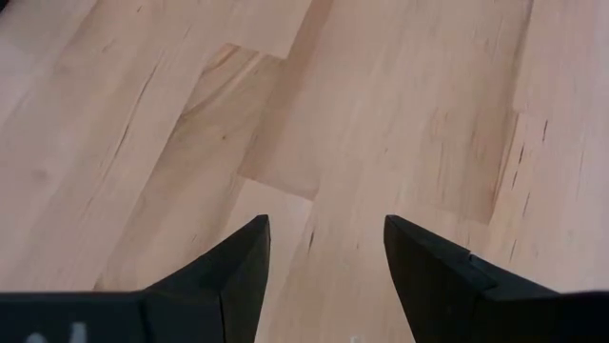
The distance between the lens and pixel (556, 248) is 0.162 m.
The estimated depth of pixel (326, 111) from the camera is 0.184 m.
Pixel (397, 75) and pixel (527, 282) are 0.154 m apart.
When pixel (598, 206) and pixel (527, 282) are compared by camera distance, the farther is pixel (598, 206).
From the viewpoint of this photo, pixel (311, 191) is 0.172 m away.
